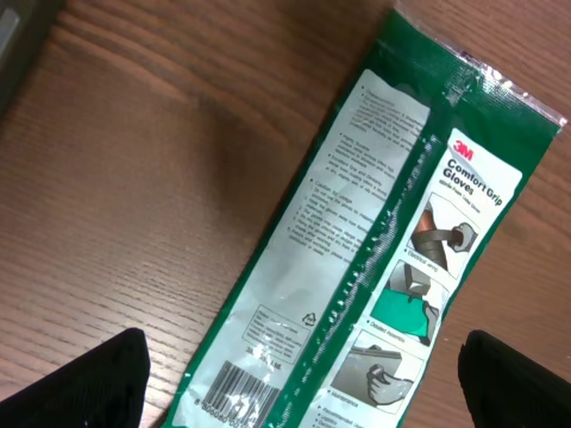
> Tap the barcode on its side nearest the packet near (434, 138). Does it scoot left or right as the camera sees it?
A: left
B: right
A
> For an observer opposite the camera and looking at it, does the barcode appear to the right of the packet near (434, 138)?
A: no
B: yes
B
